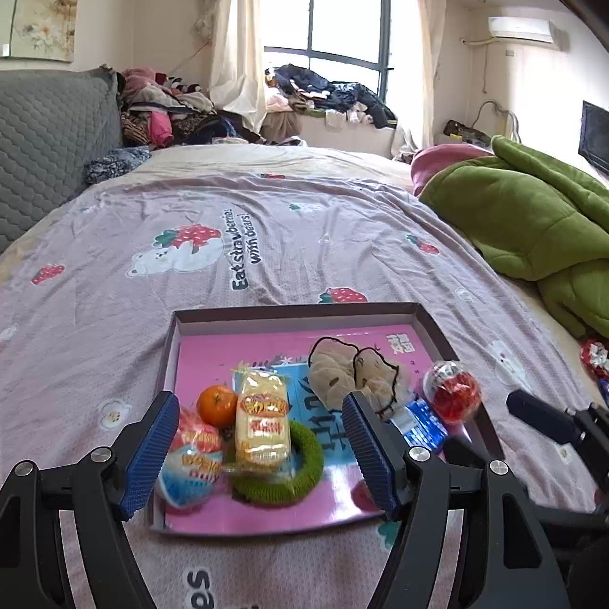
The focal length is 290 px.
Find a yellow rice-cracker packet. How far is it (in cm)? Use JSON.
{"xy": [261, 435], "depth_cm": 19.0}
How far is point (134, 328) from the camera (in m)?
0.319
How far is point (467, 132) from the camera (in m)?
1.940
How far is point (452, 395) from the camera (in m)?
0.210
